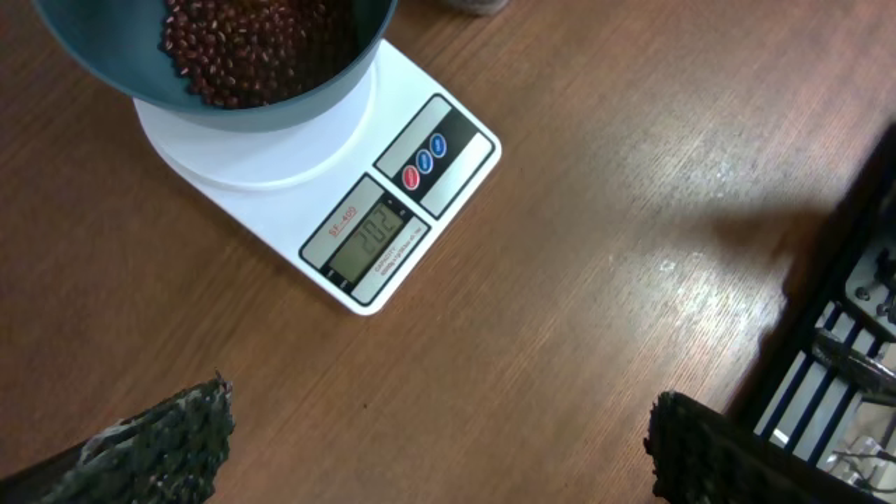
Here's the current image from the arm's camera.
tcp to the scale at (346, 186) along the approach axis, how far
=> about 8.1 inches
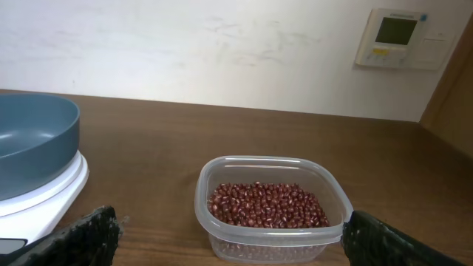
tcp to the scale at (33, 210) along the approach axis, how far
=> about 5.1 inches
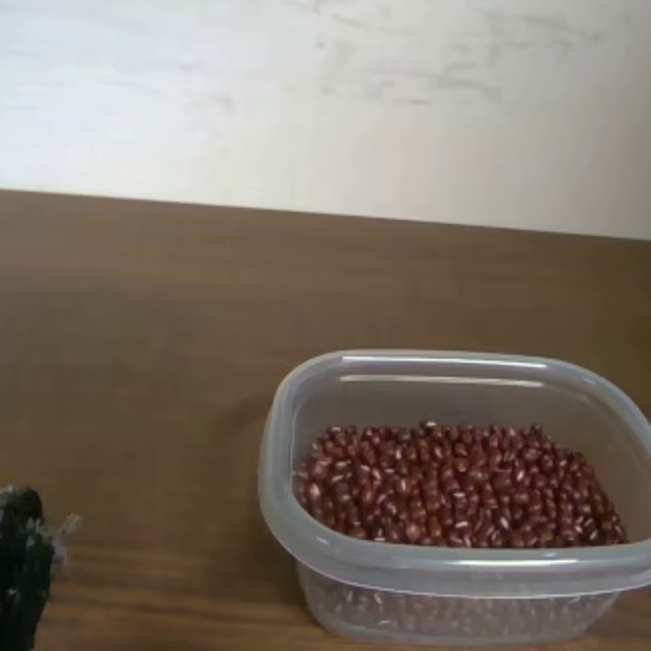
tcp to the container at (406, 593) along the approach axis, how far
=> about 3.7 inches
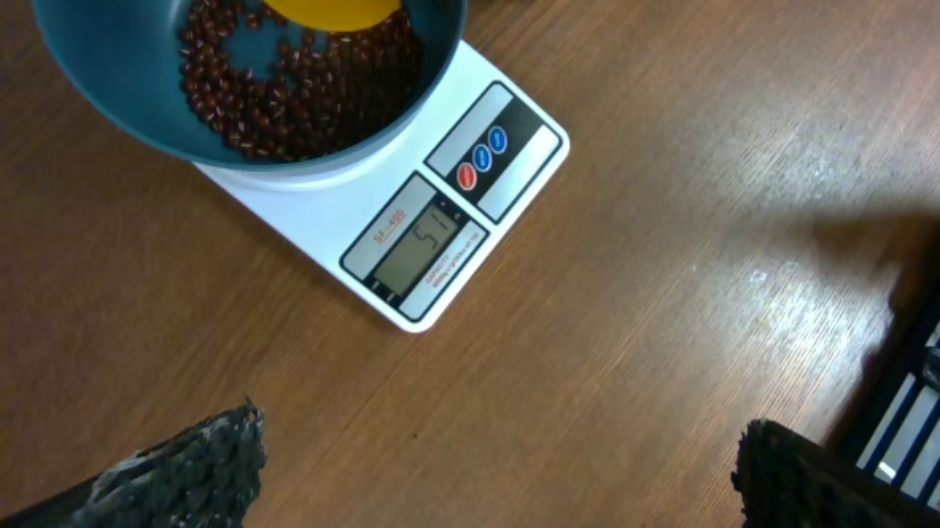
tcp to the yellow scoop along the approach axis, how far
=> about 9.0 inches
